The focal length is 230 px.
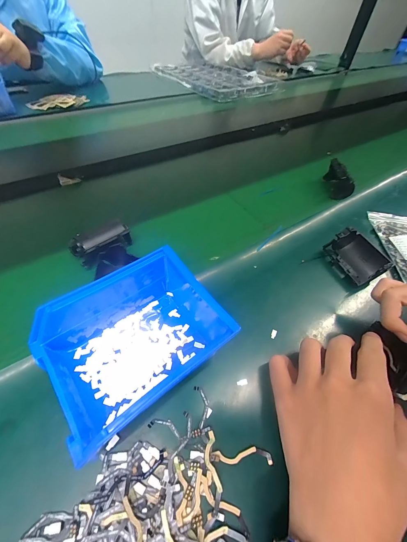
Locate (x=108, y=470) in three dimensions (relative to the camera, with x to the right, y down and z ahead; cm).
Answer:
(-7.2, 15.2, 17.4)

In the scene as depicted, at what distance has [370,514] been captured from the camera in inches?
5.16

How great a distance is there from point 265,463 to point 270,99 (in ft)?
3.28

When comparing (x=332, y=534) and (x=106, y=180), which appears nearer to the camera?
(x=332, y=534)

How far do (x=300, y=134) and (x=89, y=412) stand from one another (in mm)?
790

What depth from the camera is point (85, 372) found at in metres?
0.21

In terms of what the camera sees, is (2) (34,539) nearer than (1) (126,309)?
Yes

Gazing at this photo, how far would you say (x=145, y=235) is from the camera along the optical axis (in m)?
0.35

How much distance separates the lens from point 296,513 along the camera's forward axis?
14.7 centimetres

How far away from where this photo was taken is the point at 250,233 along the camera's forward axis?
1.209 feet

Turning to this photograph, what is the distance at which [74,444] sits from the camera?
15.9 centimetres

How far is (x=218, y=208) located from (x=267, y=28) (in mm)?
1339

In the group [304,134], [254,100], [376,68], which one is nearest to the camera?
[304,134]

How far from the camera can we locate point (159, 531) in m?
0.16

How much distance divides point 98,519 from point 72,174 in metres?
0.47

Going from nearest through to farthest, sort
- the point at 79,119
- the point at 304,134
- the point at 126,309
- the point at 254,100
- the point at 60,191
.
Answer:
the point at 126,309
the point at 60,191
the point at 79,119
the point at 304,134
the point at 254,100

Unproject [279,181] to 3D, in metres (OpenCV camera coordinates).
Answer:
(0.150, -0.176, 0.452)

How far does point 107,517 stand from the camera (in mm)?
158

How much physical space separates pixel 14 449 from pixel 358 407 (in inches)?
10.34

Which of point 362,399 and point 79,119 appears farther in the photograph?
point 79,119

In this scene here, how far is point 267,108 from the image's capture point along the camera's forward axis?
31.58 inches

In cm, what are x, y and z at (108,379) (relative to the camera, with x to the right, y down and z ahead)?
(-8.8, 10.1, 21.2)

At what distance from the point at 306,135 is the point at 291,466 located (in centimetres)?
79.1
